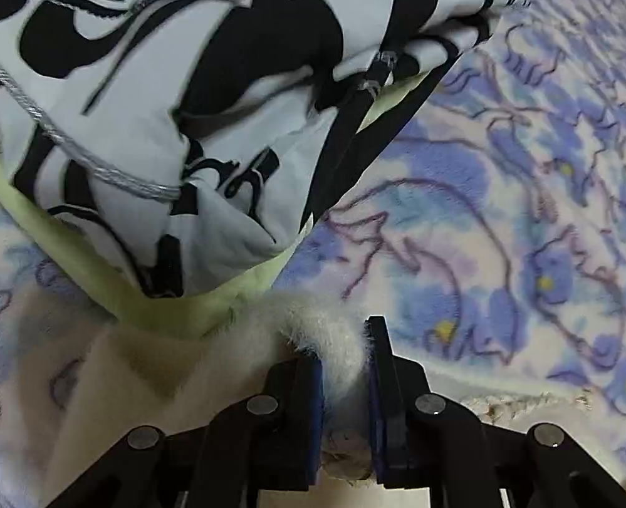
How far is point (196, 31) from me, looking through this camera?
=> 8.6cm
What is the depth separation between point (321, 30) and point (616, 239), the farther of the two?
=> 11.9cm
Depth to point (20, 153), please.
=> 9.5cm
Looking at this photo, what's the depth of point (193, 445)?
=> 7.1cm
